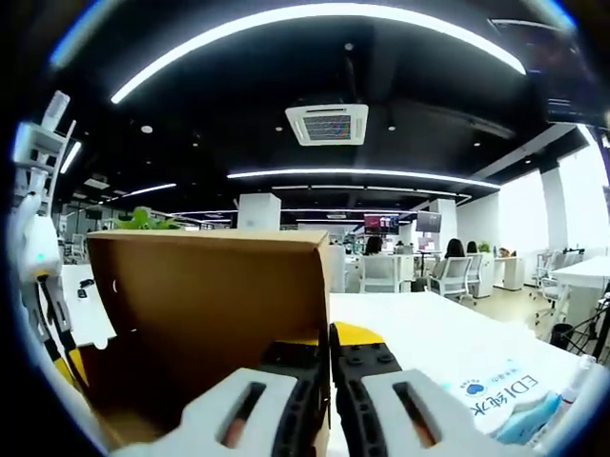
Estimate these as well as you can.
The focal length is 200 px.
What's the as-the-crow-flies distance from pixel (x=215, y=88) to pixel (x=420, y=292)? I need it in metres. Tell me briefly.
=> Looks like 2.64 m.
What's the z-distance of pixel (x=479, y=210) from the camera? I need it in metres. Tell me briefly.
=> 4.08 m or so.
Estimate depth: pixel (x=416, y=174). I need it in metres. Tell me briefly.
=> Close to 3.81 m.
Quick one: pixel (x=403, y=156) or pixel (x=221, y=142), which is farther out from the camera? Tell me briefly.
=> I think pixel (x=403, y=156).
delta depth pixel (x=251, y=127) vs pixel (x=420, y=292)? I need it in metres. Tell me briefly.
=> Just about 1.52 m.
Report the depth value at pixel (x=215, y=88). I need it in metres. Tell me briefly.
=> About 1.58 m from the camera.
